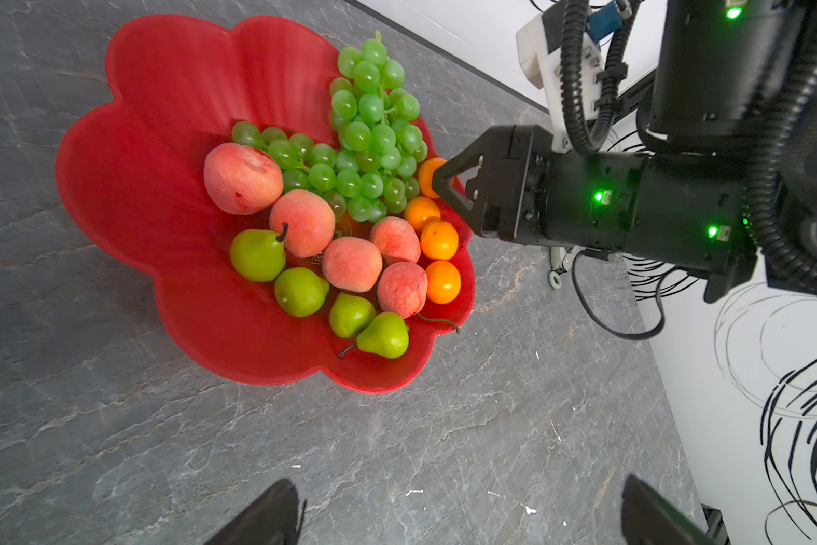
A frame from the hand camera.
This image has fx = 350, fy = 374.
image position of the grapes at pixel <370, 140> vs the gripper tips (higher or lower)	higher
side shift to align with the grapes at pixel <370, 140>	6.6 cm left
